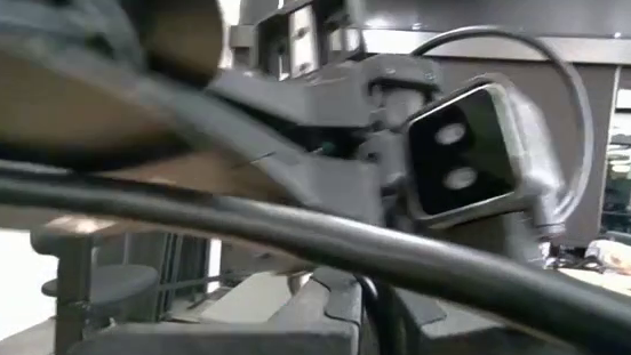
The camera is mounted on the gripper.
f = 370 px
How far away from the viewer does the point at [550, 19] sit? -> 2865 mm
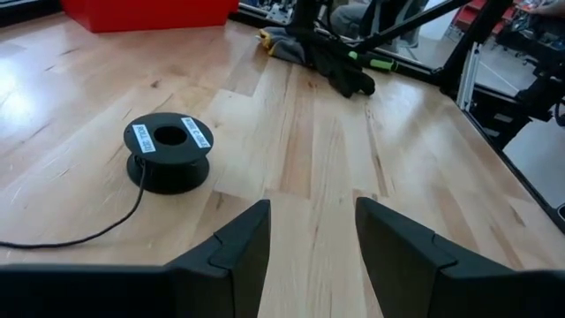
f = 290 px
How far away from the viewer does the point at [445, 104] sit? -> 583 mm
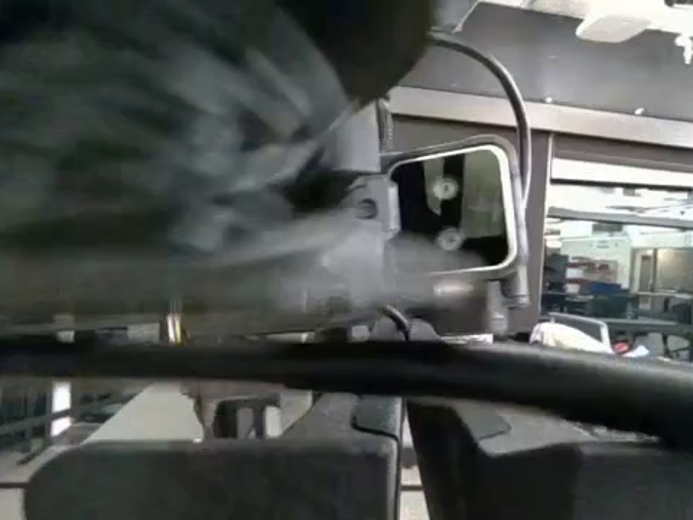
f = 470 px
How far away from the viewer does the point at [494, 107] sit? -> 3215 mm
